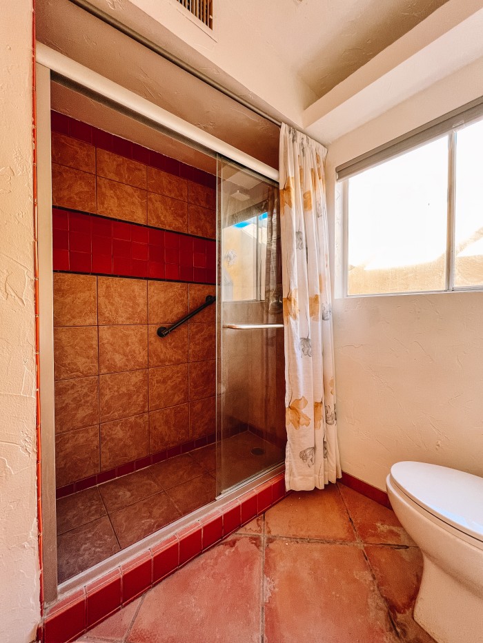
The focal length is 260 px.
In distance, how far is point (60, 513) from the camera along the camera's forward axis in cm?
135

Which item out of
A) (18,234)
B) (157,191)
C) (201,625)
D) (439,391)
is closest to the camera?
(18,234)

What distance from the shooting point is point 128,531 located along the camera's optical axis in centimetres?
122

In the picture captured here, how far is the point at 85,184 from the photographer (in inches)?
60.1

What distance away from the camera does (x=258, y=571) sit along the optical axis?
40.9 inches

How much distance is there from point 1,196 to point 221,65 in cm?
99

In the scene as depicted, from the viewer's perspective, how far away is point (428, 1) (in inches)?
41.9

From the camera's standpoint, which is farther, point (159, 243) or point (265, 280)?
point (159, 243)

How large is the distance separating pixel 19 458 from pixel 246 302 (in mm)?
1070

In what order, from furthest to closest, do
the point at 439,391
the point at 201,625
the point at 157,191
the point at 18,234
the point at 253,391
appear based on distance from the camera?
the point at 157,191
the point at 253,391
the point at 439,391
the point at 201,625
the point at 18,234

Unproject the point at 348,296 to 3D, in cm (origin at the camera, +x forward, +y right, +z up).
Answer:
(157, 65, 16)

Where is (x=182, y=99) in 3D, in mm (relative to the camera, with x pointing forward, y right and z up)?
(1208, -279, 1049)

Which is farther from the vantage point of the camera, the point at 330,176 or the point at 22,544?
the point at 330,176

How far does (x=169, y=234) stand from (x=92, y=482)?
5.58 feet

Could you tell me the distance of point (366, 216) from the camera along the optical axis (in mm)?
1481

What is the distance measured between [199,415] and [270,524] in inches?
37.7

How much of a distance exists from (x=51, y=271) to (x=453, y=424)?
171cm

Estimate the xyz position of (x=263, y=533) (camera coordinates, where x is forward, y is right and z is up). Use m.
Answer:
(1.23, 0.10, -1.02)

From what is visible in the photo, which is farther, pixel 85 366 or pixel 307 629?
pixel 85 366

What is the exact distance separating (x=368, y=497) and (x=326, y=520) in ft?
1.08

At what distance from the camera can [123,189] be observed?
5.44 feet

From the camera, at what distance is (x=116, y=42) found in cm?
96

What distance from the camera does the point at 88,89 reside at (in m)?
0.89
